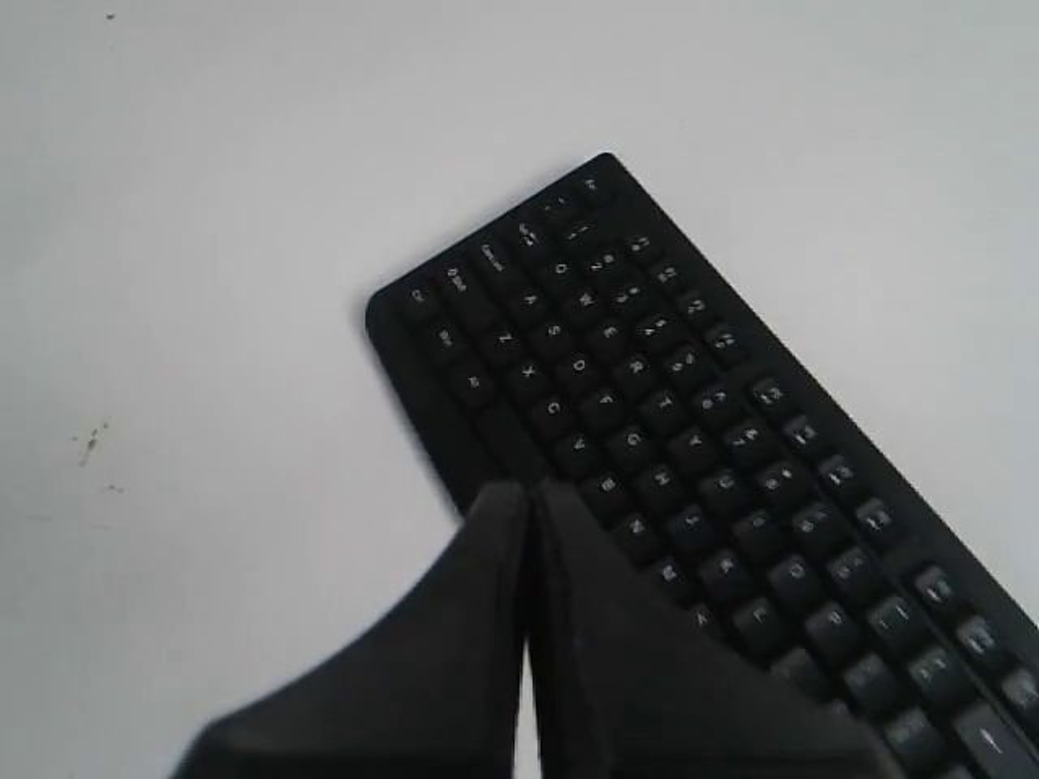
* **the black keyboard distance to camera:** 33.2 cm
